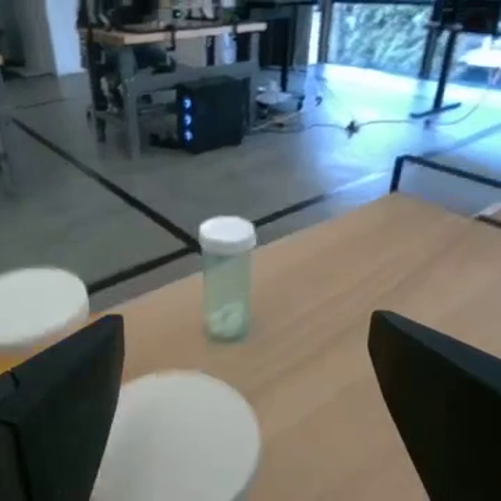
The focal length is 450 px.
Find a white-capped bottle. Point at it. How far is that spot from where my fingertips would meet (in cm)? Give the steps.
Where the fingertips would meet: pixel (246, 333), depth ≈ 11.0 cm
White-capped bottle: pixel (226, 230), depth ≈ 21.5 cm
Ahead = object depth − fingertip depth = 21.5 − 11.0 = 10.5 cm
Right of the fingertips ≈ 0.0 cm
Down from the fingertips ≈ -3.1 cm
Total distance = √(ahead² + right² + down²) = √(10.5² + 0.0² + (-3.1)²) = 10.9 cm
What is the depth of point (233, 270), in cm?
21.5
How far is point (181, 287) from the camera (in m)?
0.280
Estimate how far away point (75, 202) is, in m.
2.699
